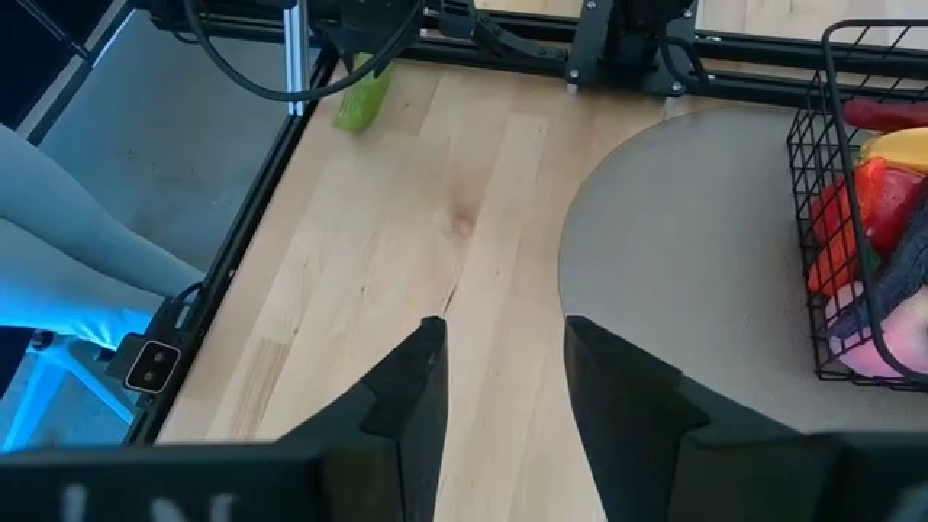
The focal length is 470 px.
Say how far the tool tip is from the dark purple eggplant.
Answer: approx. 35.2 cm
